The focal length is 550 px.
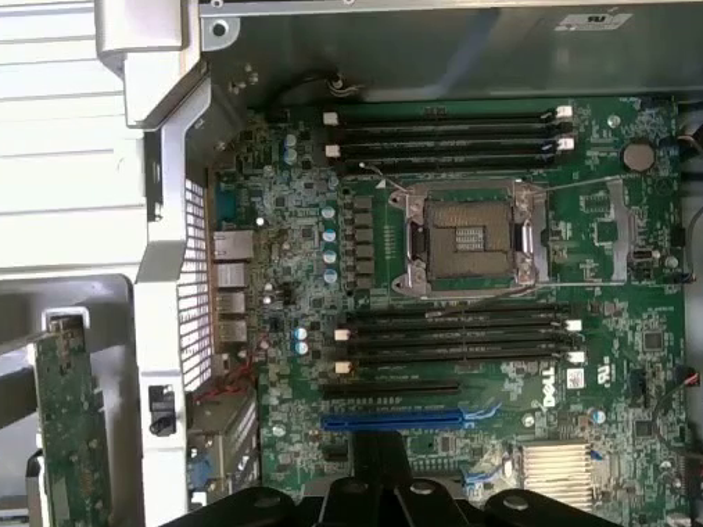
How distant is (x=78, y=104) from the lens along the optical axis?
0.378 m

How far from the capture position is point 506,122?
1.178 feet

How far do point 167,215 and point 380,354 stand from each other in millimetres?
181

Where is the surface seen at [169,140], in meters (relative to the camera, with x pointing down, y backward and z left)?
(-0.050, -0.223, 0.075)

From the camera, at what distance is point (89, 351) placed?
337 mm

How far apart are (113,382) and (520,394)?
0.906 feet

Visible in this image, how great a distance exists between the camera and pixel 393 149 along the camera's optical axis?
35.7 centimetres

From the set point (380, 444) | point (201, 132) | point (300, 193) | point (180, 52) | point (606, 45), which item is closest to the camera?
point (380, 444)

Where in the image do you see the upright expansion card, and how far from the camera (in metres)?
(72,454), 0.312 metres

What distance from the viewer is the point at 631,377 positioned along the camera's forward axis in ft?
1.185

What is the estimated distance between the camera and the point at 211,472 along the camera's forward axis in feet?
0.803

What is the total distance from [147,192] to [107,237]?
17.8cm

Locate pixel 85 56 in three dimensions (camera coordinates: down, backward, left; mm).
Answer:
(-145, -378, 187)

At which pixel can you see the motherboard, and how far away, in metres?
(587, 232), 0.361 metres

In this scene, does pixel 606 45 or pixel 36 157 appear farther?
pixel 36 157

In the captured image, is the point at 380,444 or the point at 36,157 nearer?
the point at 380,444

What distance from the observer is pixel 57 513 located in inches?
11.62

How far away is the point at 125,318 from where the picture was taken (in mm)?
370

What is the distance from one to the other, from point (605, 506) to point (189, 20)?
0.376 meters
